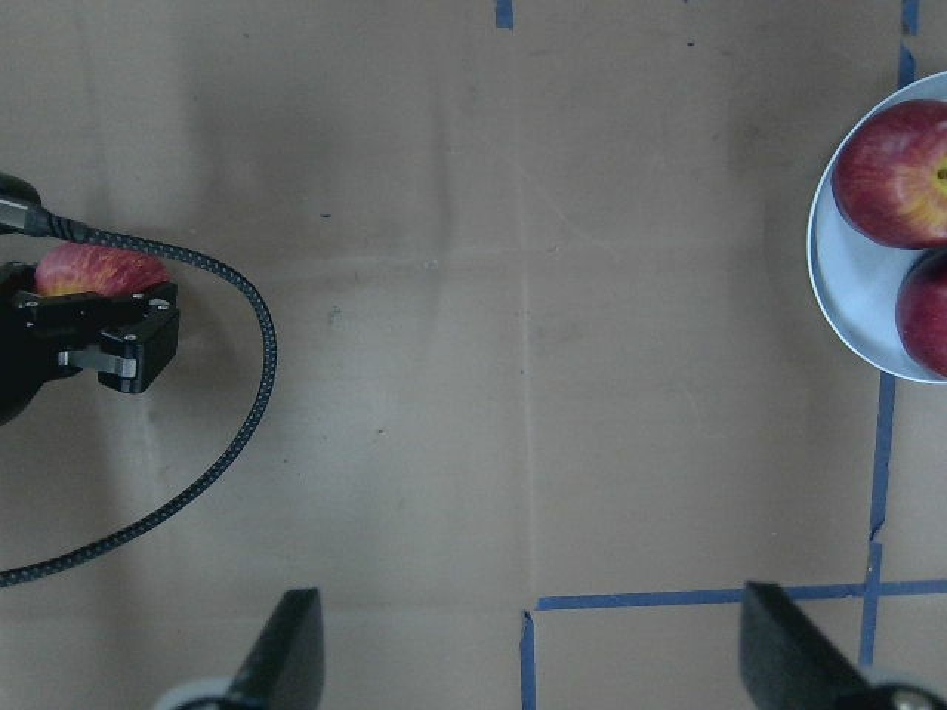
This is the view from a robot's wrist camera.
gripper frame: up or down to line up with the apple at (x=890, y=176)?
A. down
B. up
B

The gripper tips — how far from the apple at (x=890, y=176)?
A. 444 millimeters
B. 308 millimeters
B

